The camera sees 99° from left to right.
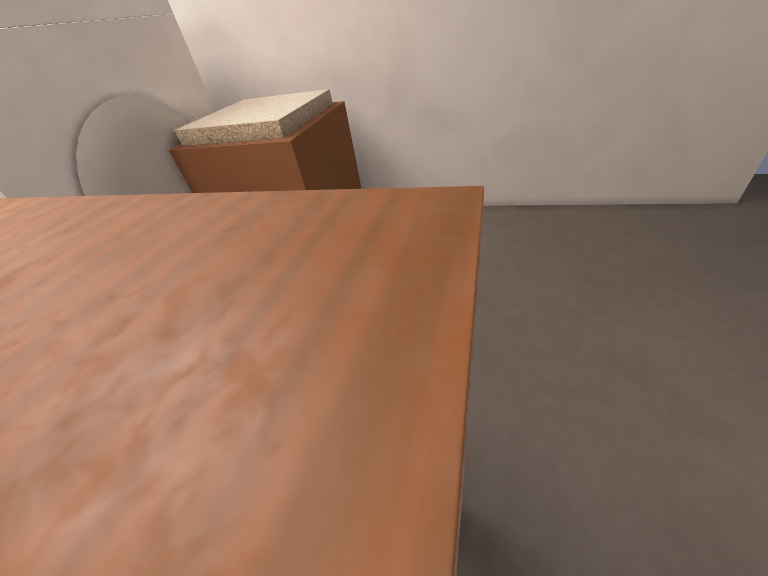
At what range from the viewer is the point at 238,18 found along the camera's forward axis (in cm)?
154.5

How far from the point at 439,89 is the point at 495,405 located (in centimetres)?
139.1

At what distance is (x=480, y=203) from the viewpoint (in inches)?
11.91

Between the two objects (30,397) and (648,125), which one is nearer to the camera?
(30,397)

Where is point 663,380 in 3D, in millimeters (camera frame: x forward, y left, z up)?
(941, -802, -265)

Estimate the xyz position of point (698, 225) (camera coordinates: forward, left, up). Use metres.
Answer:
(1.446, -1.386, 0.275)

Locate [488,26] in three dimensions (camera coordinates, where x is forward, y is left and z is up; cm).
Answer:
(133.7, -42.6, 106.6)

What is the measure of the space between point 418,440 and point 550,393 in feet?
3.182

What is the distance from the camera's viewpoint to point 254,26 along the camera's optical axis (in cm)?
155.0

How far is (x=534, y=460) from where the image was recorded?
0.832m

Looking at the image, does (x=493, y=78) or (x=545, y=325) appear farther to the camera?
(x=493, y=78)

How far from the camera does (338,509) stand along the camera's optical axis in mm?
131

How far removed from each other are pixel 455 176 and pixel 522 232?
0.476 meters

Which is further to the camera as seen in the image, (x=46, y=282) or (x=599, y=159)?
(x=599, y=159)

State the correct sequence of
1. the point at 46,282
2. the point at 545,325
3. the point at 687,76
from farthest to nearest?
the point at 687,76
the point at 545,325
the point at 46,282

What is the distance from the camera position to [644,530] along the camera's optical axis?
70.0 centimetres

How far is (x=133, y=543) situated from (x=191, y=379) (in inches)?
3.11

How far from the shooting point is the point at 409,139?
5.611ft

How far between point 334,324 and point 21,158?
1.248m

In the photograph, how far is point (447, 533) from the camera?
120 millimetres

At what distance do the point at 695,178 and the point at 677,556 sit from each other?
1.578 m

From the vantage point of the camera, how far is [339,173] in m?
1.515

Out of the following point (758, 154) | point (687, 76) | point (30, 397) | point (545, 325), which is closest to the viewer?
point (30, 397)
